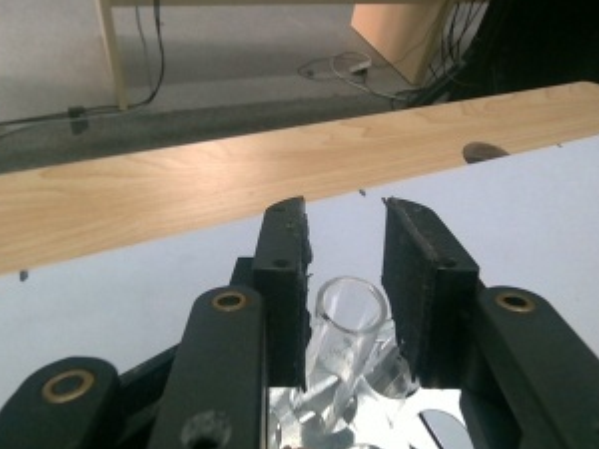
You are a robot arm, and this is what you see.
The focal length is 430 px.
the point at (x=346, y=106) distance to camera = 164 cm.
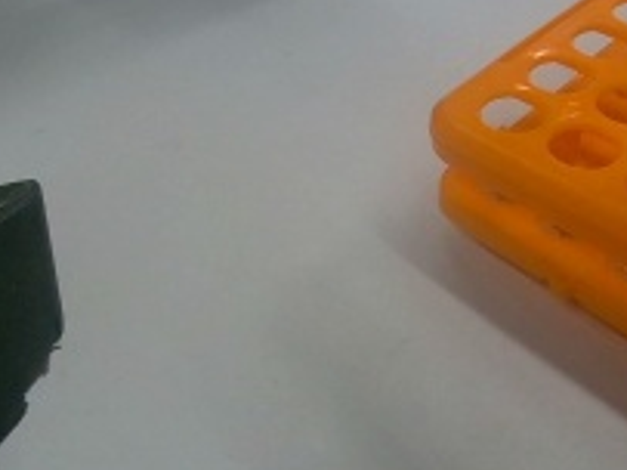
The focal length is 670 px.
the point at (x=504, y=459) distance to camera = 17 cm.
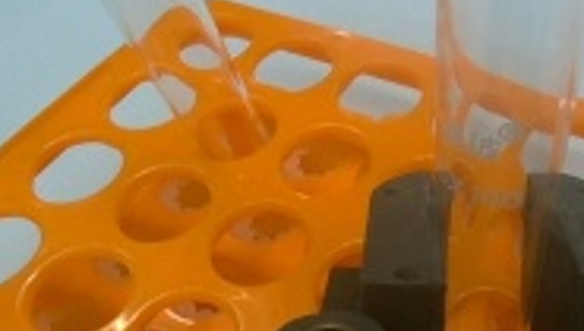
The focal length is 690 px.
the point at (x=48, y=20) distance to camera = 28 cm.
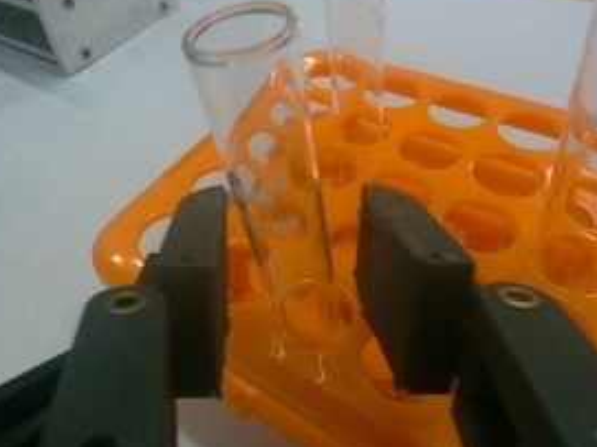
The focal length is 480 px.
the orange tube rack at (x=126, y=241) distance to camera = 13 cm.
